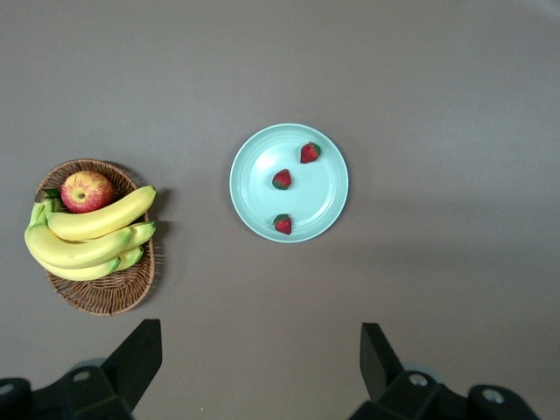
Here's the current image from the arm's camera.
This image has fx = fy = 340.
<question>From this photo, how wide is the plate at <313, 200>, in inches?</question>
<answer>It's about 7.8 inches across.</answer>
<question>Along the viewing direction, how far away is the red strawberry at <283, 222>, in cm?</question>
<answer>The depth is 57.2 centimeters.</answer>
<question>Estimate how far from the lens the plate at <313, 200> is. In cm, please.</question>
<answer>Estimated at 58.8 centimeters.</answer>
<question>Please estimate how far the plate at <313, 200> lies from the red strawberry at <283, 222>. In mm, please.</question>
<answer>I'd say 67 millimeters.</answer>
